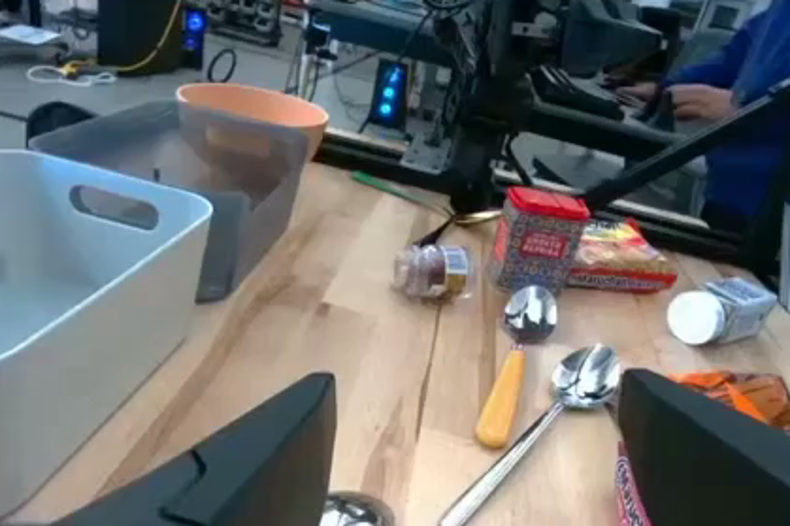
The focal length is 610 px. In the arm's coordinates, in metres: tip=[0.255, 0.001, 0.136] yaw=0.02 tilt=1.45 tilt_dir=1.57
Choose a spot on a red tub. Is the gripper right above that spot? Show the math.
Red tub: at (543, 240)
Going straight down, the gripper lands: below the image
Offset right in the image ≈ 0.113 m
Offset up in the image ≈ 0.390 m
Image right, in the arm's axes = (cos(yaw), sin(yaw)) = (cos(0.02), sin(0.02)) = (1.000, 0.020)
Image up, in the arm's axes = (-sin(yaw), cos(yaw)) = (-0.020, 1.000)
Move = offset right × image right + offset up × image up = 0.113 × (1.000, 0.020) + 0.390 × (-0.020, 1.000) = (0.105, 0.392) m
Goal = tip + move = (0.255, 0.001) + (0.105, 0.392) = (0.360, 0.393) m
Length of the move = √(0.105² + 0.392²) = 0.406 m
Lined up (within 0.02 m)? 0.406 ≥ 0.02, so no
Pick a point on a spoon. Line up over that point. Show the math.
Spoon: at (349, 523)
Going straight down, the gripper lands: below the image
Offset right in the image ≈ -0.012 m
Offset up in the image ≈ 0.104 m
Image right, in the arm's axes = (cos(yaw), sin(yaw)) = (cos(0.02), sin(0.02)) = (1.000, 0.020)
Image up, in the arm's axes = (-sin(yaw), cos(yaw)) = (-0.020, 1.000)
Move = offset right × image right + offset up × image up = -0.012 × (1.000, 0.020) + 0.104 × (-0.020, 1.000) = (-0.014, 0.104) m
Goal = tip + move = (0.255, 0.001) + (-0.014, 0.104) = (0.241, 0.105) m
Length of the move = √((-0.014)² + 0.104²) = 0.105 m
Already lined up (within 0.02 m)? 0.105 ≥ 0.02, so no
